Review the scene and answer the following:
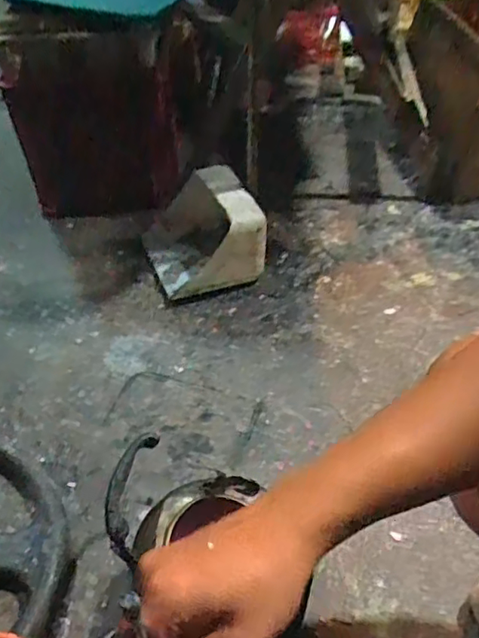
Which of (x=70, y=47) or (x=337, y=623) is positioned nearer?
(x=337, y=623)

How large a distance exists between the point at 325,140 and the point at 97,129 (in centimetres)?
55.5

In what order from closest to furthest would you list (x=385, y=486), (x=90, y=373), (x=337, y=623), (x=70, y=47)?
(x=385, y=486) < (x=337, y=623) < (x=90, y=373) < (x=70, y=47)

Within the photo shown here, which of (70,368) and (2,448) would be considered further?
(70,368)

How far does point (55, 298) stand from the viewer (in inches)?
46.11

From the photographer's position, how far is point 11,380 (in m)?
1.01

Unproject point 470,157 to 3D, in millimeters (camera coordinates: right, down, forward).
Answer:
(463, -317, 1264)

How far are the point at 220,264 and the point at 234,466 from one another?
1.369 feet

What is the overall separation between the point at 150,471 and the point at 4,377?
0.35 metres

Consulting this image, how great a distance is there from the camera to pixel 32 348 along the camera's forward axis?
42.56 inches

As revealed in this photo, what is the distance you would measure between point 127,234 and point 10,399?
0.47 meters

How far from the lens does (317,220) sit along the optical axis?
52.12 inches

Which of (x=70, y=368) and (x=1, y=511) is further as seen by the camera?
(x=70, y=368)

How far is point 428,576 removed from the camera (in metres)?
0.74

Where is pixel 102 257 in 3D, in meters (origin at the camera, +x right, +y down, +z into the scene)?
(-0.295, -0.129, 1.260)

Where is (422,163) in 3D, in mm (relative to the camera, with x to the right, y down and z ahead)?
(385, -323, 1323)

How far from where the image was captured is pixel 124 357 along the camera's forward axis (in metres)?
1.05

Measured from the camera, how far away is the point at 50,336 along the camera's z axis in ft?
3.62

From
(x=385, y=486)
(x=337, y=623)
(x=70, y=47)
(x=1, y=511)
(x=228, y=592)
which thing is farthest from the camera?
(x=70, y=47)

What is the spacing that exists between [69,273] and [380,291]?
63.2 centimetres

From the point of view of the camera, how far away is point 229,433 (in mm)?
918

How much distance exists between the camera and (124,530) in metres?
0.60

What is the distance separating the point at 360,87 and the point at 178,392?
107.1cm
